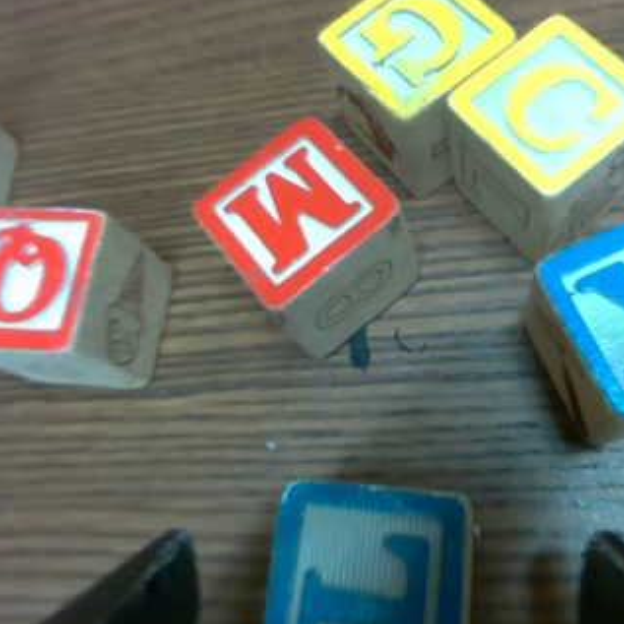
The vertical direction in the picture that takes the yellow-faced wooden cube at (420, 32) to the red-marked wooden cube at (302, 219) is down.
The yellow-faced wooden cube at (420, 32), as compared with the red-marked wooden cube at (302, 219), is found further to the right in the image.
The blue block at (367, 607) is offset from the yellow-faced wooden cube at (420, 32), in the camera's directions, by 0.009 m left, 0.099 m down and 0.031 m back.
